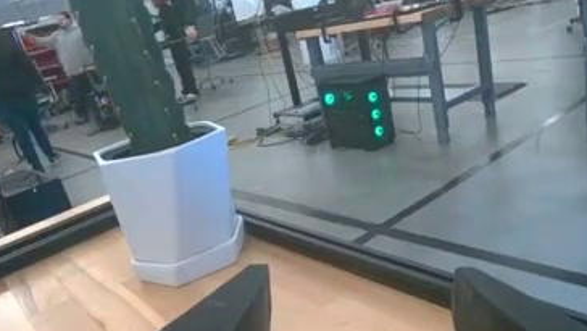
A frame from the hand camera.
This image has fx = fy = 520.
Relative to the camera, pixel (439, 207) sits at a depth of 2.4 m.
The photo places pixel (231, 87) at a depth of 4.3 m.
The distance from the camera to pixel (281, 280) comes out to 0.5 m.
